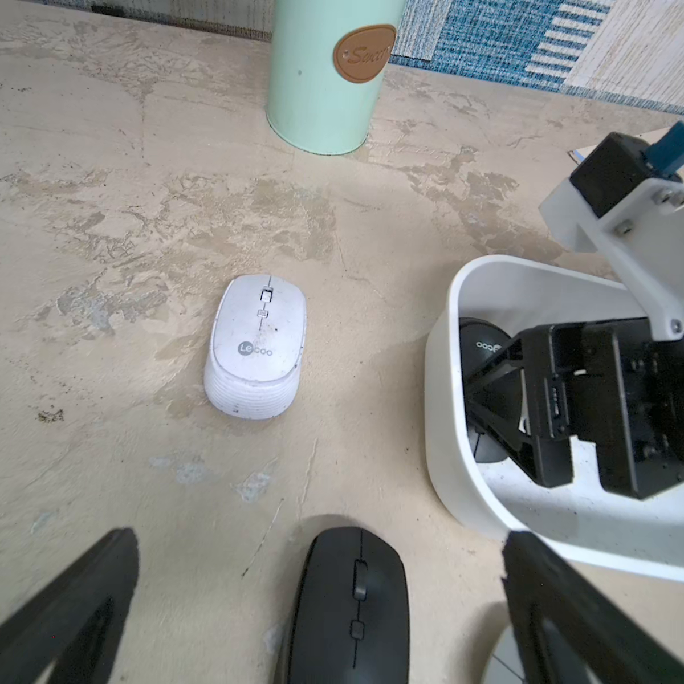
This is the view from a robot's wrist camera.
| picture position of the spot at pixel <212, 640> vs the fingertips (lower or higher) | Lower. |
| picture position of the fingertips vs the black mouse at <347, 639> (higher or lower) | Higher. |
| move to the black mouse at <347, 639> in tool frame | Right: 1.0 cm, down: 10.1 cm, forward: 3.1 cm. |
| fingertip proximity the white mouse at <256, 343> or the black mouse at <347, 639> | The black mouse. |
